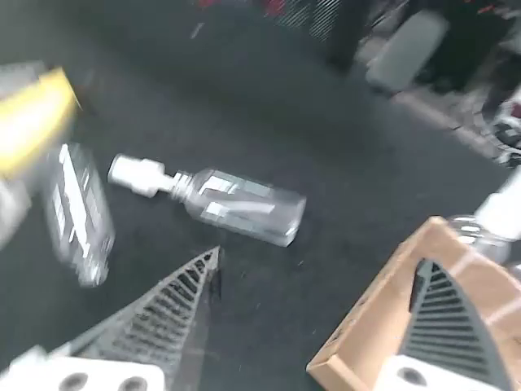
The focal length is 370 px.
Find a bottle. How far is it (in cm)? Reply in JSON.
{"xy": [263, 212], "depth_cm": 31.5}
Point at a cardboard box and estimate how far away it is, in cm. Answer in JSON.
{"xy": [491, 281], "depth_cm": 28.5}
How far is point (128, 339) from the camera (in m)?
0.085
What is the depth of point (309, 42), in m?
0.432
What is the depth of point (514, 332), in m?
0.295
